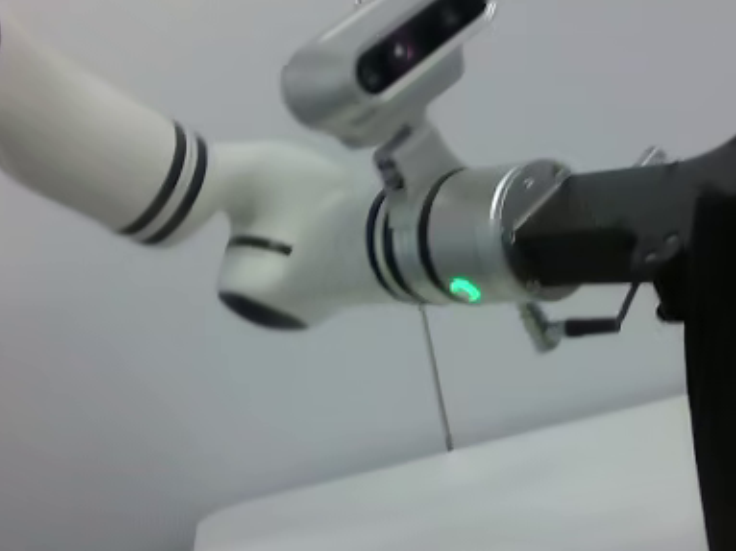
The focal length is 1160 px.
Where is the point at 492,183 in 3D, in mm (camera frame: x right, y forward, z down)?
(50, 460, -37)

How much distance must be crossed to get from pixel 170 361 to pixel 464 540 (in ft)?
0.879

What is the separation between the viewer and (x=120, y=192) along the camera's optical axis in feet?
1.699

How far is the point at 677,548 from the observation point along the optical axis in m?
0.601

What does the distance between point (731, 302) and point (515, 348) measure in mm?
528

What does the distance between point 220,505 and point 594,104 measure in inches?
15.67

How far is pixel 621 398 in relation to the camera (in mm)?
871

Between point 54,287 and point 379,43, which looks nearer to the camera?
point 379,43

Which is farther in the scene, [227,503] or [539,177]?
[227,503]

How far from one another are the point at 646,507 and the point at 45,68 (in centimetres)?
40.4

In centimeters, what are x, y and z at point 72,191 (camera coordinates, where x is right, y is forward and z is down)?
(-12.7, 51.5, -3.6)

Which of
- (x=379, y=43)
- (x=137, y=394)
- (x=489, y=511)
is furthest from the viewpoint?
(x=137, y=394)

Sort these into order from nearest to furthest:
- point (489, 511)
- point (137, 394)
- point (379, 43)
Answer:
1. point (379, 43)
2. point (489, 511)
3. point (137, 394)

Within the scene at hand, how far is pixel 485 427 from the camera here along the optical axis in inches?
33.95

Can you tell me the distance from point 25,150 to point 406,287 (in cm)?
16.7

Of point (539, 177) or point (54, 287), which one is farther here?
point (54, 287)

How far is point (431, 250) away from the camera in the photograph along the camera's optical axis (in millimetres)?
479

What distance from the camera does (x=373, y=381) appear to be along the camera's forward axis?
848mm

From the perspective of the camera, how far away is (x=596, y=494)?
0.698m

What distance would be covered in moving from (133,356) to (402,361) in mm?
190

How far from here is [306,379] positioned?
2.767 ft

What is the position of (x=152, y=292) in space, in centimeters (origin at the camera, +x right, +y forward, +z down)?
(-14.9, 82.7, 1.2)

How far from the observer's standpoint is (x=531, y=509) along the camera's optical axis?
0.697 metres
